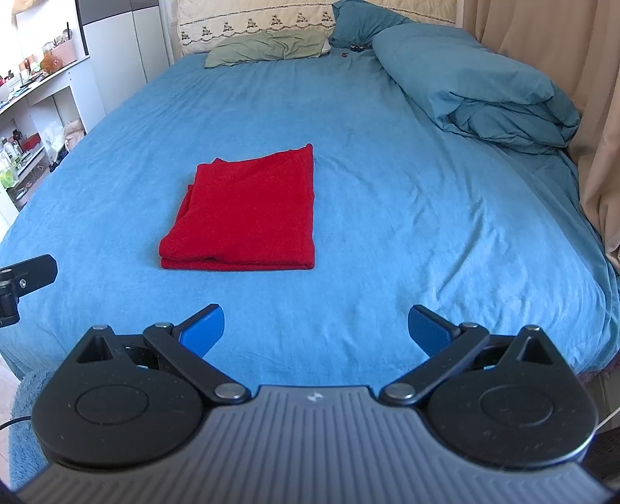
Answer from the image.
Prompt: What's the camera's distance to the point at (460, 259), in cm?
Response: That's 36.6 cm.

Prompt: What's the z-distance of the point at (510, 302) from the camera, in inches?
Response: It's about 12.3 in away.

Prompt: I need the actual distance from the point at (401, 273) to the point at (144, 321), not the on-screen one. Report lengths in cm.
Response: Roughly 33.2 cm in a straight line.

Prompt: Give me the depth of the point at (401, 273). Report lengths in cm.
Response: The point at (401, 273) sits about 35.5 cm away.

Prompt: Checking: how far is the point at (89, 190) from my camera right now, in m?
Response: It's 0.525 m away.

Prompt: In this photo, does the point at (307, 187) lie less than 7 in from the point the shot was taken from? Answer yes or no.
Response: No

